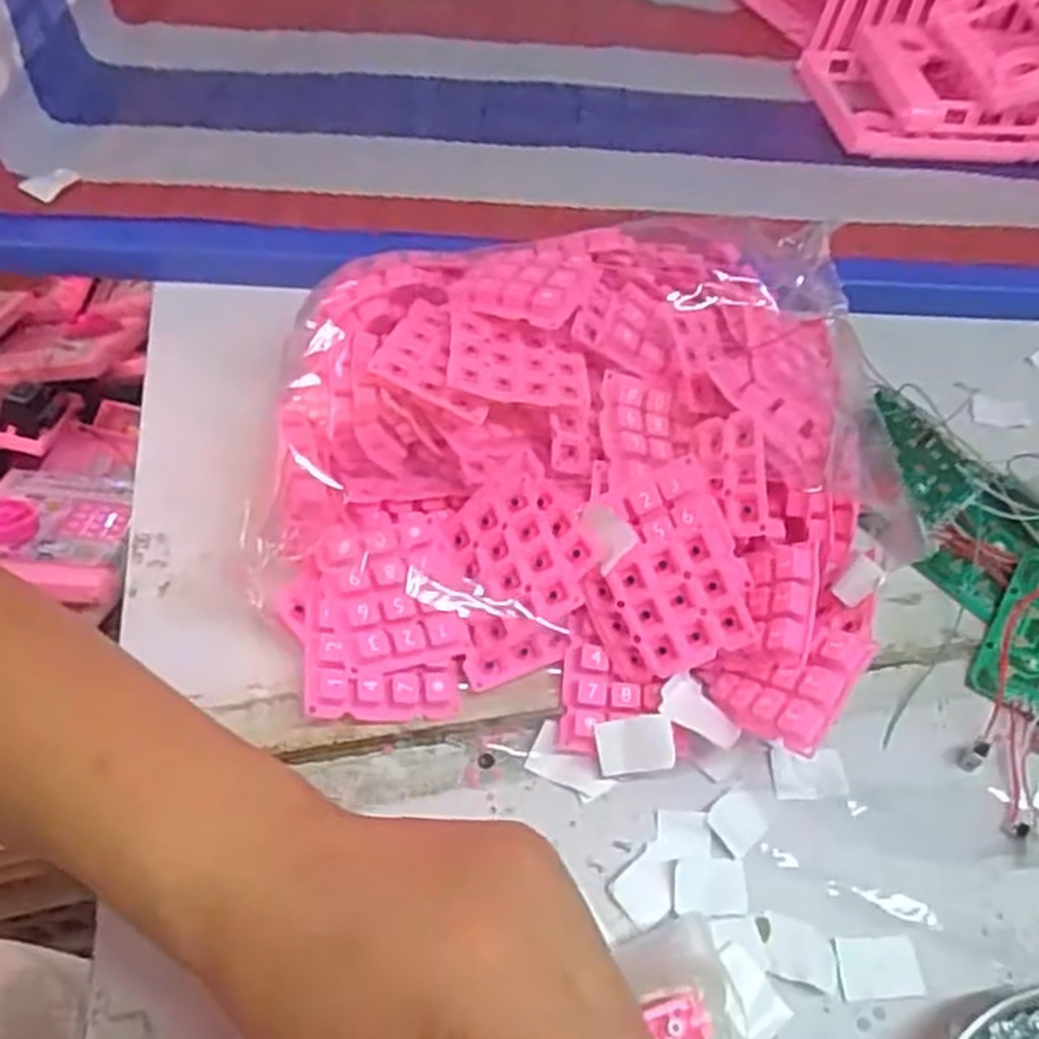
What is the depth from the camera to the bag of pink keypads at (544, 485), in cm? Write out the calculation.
Edges: (245, 536), (925, 540)
Real size parallel to the image plane ≈ 29.3 cm
Size in the image = sqrt((925 - 245)^2 + (540 - 536)^2) = 680 px
Focal length ≈ 890 px
Depth = focal length * real size / size in the image = 890 * 29.3 / 680 = 38.3 cm
